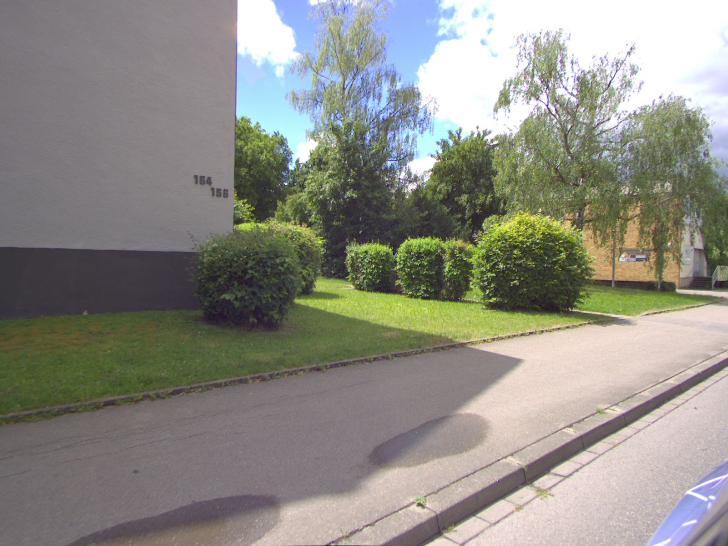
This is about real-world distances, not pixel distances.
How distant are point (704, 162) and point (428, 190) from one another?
16.7 metres

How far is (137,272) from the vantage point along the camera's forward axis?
26.6ft

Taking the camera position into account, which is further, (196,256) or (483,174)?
(483,174)

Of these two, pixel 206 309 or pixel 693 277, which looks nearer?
pixel 206 309

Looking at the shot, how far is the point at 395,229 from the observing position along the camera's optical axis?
26.8m

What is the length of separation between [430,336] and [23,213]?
272 inches

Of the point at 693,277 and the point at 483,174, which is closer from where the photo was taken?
the point at 483,174

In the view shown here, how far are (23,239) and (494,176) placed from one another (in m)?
27.0

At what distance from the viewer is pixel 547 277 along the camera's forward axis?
476 inches

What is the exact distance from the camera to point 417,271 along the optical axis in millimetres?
16140

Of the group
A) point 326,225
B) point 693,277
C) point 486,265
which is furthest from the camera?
point 693,277

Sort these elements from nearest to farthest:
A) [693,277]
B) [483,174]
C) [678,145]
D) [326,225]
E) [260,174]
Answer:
[678,145] → [326,225] → [483,174] → [693,277] → [260,174]

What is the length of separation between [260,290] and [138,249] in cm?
274

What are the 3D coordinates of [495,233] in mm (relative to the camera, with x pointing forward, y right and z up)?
(13181, 3745, 1088)

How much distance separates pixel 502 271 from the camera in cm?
1251

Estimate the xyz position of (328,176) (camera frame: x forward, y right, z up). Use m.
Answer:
(26.25, -2.11, 5.42)

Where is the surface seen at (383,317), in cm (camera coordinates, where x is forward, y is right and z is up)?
(997, 42, -94)

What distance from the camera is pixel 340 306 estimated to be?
1111 centimetres

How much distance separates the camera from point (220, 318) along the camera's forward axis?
25.4 ft

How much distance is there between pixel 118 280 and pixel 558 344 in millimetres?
7924

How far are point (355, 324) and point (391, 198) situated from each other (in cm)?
2071

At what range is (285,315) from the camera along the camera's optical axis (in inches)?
350

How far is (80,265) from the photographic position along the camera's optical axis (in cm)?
750
